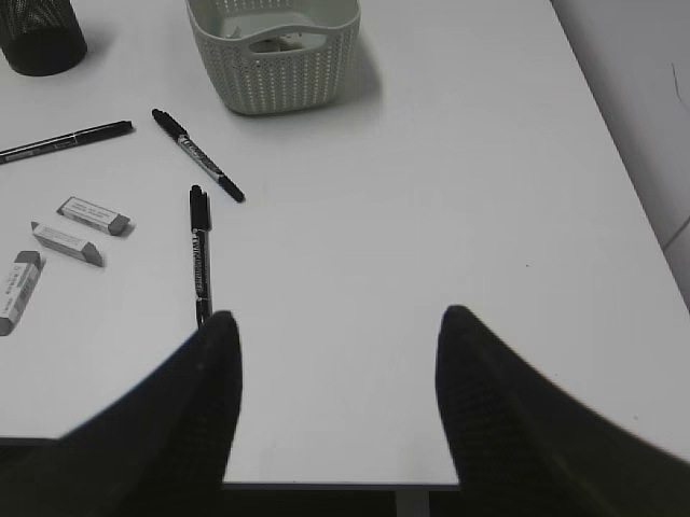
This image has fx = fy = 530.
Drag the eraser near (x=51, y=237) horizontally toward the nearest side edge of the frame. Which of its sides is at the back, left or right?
right

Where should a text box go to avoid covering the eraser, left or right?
right

